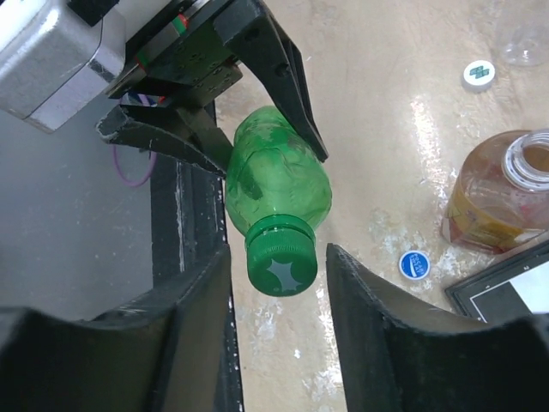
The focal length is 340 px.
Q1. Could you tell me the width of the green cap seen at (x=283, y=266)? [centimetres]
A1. around 2.8 centimetres

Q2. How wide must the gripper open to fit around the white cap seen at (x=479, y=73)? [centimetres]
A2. around 2.9 centimetres

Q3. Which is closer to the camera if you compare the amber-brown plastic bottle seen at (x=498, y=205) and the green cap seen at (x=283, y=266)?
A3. the green cap

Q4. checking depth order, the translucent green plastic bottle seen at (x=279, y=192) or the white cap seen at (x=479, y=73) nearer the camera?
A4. the translucent green plastic bottle

